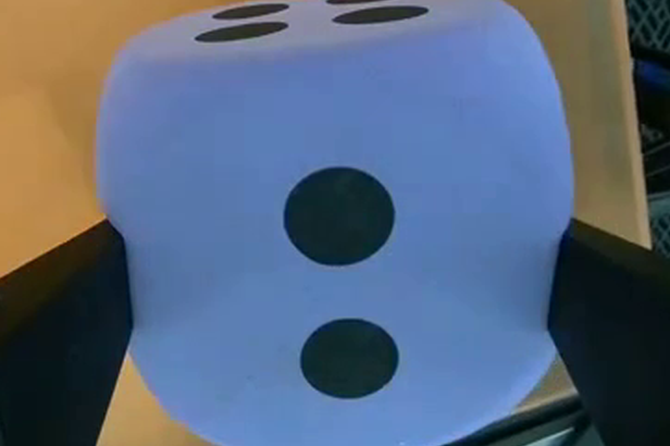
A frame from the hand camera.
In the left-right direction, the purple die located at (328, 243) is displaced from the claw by 0.1 inches left.
